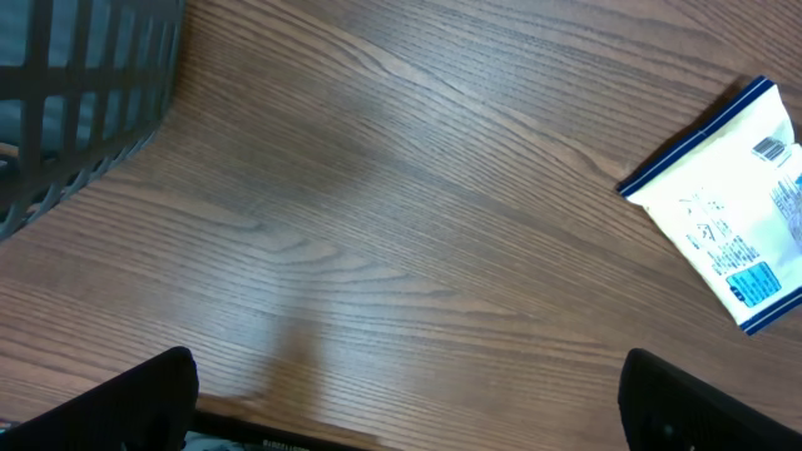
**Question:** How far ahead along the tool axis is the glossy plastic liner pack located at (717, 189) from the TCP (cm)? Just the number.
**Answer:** 27.3

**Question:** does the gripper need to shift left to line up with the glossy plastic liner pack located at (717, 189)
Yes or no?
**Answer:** no

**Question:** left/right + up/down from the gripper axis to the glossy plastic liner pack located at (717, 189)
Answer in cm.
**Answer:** 28.5 right, 5.9 down

